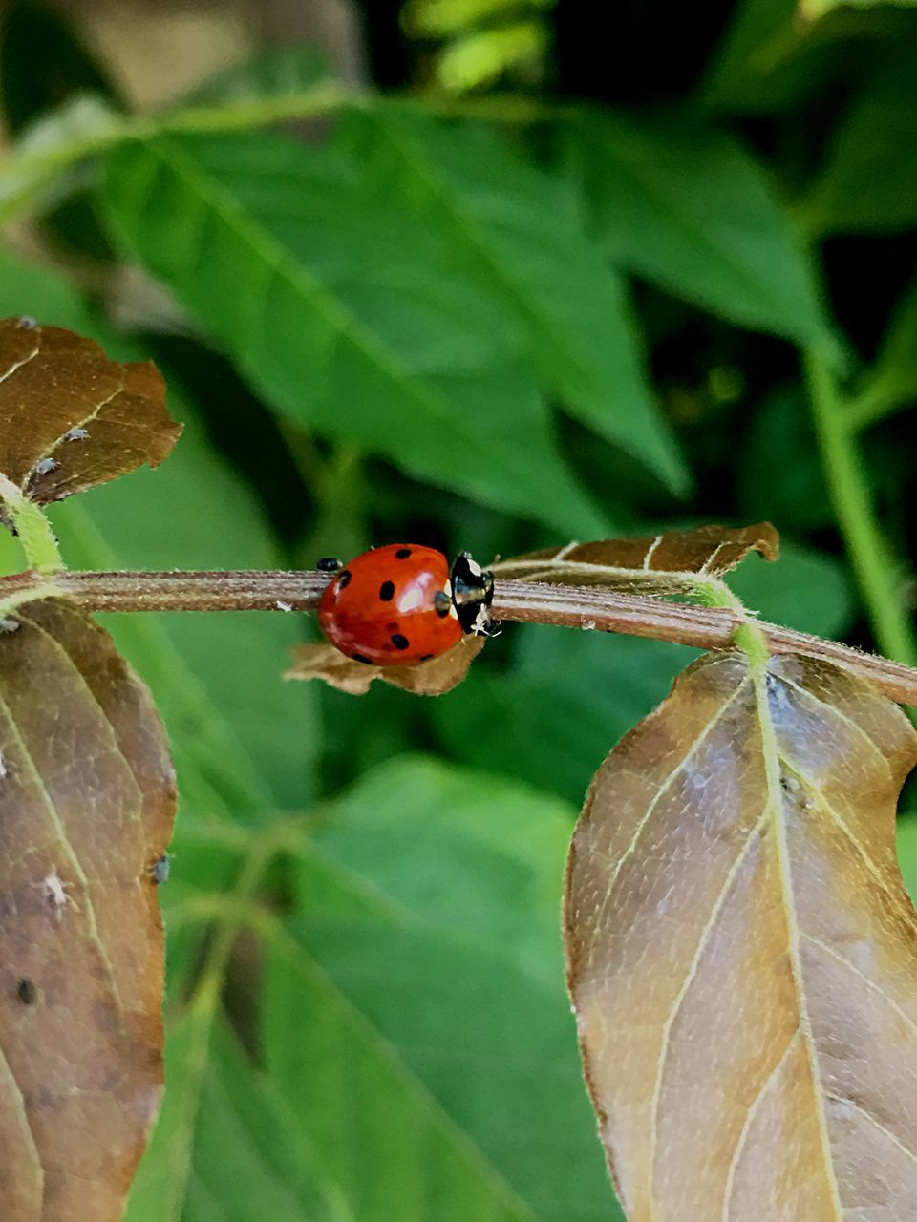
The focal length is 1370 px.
What distance is the brown dried leaf at (x=645, y=558) from the camera at?
[A] 10 cm [B] 5 cm
[B]
The ladybug shell at (x=392, y=606) to the brown dried leaf at (x=645, y=558), how far? (in centimeters) A rough figure will do.
1 cm
What is the distance between the camera and the ladybug shell?
[A] 2 cm [B] 5 cm [C] 3 cm [D] 9 cm
[B]
